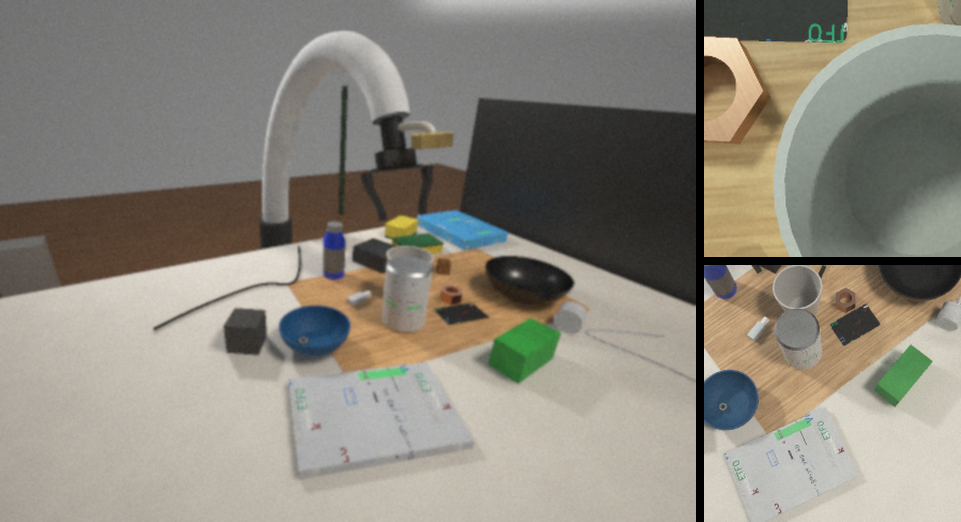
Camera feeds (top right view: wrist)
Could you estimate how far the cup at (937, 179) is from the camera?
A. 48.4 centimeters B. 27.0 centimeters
B
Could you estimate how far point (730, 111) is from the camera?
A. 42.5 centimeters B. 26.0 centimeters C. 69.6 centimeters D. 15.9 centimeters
B
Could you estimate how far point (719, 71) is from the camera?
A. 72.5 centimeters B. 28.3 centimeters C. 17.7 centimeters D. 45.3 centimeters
B
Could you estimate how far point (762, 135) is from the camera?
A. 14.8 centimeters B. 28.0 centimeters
B
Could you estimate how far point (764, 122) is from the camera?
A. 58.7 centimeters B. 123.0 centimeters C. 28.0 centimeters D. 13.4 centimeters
C
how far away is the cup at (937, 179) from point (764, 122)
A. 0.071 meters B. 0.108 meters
A
